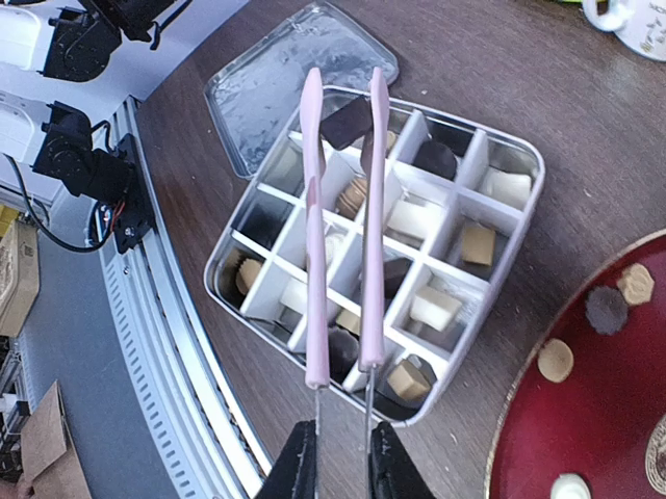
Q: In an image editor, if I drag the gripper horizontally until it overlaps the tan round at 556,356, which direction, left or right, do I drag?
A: Right.
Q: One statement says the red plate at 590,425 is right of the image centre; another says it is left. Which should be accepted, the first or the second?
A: The first.
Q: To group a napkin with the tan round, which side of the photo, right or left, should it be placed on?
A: Right.
